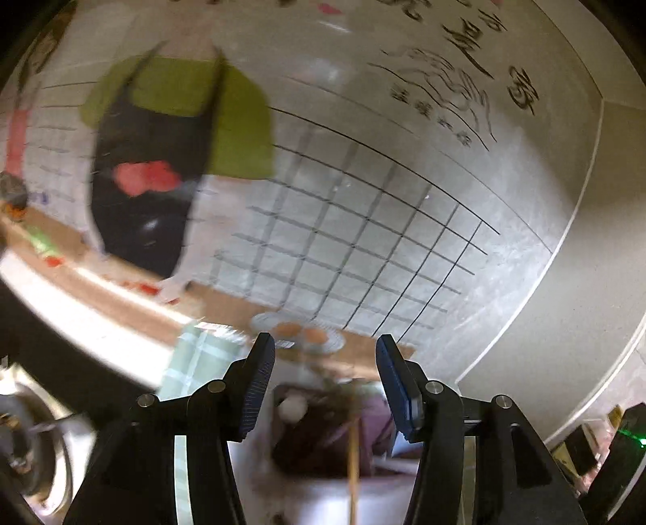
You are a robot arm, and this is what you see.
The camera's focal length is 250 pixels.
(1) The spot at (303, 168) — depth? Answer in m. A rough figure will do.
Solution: 0.20
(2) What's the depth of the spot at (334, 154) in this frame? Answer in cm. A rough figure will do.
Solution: 20
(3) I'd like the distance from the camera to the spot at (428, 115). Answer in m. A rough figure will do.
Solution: 0.18
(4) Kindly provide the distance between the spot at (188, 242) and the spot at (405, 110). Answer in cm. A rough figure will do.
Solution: 25
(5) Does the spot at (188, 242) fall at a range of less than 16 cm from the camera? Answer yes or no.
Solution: no
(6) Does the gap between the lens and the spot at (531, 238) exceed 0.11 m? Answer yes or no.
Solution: yes
